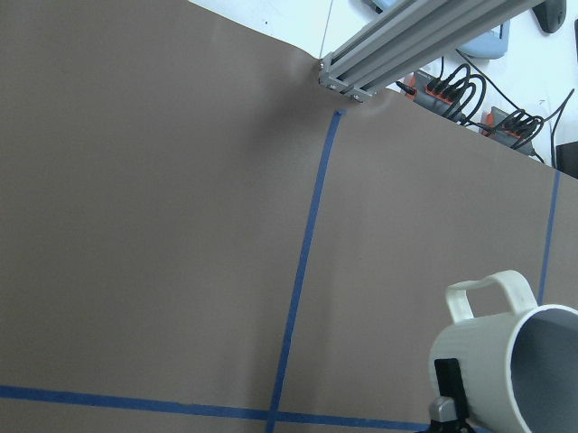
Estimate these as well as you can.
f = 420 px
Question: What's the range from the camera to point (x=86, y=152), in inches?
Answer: Its depth is about 15.3 in.

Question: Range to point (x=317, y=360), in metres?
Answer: It's roughly 0.471 m from the lens.

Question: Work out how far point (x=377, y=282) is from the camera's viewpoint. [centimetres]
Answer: Roughly 50.9 cm from the viewpoint.

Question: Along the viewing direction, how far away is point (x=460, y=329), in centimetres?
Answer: Depth: 32.2 cm.

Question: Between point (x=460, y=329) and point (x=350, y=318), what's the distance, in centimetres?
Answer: Approximately 18.2 cm.

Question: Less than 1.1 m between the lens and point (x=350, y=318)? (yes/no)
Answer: Yes

